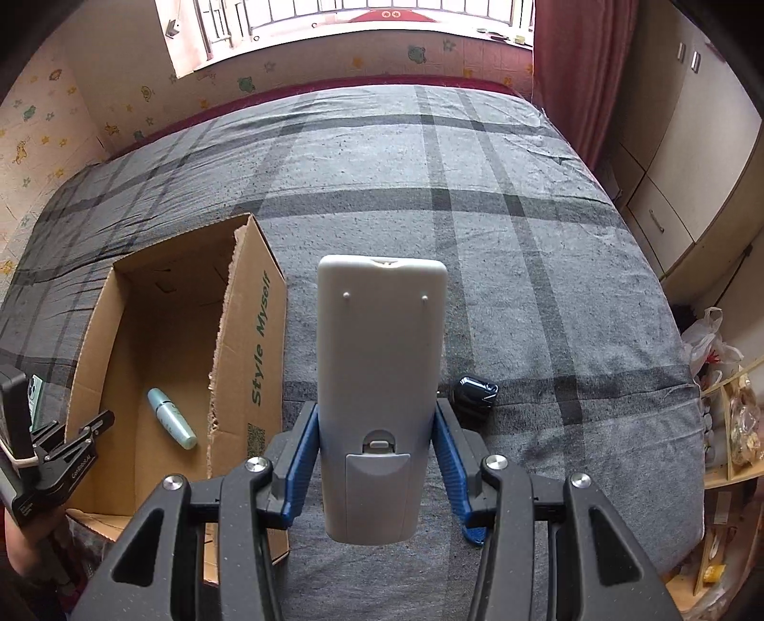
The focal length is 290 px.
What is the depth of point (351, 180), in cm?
42.8
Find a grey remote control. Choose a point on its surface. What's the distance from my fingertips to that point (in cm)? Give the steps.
Where the fingertips would meet: at (379, 412), depth: about 12.9 cm
Grey remote control: at (379, 382), depth: about 9.2 cm
Forward = object depth - fingertip depth = 9.2 - 12.9 = -3.7 cm
Right of the fingertips: about 0.0 cm
Down from the fingertips: about -2.0 cm
Total distance = sqrt(forward^2 + right^2 + down^2) = sqrt((-3.7)^2 + 0.0^2 + (-2.0)^2) = 4.2 cm
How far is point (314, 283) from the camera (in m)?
0.33
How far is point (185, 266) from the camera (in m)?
0.28
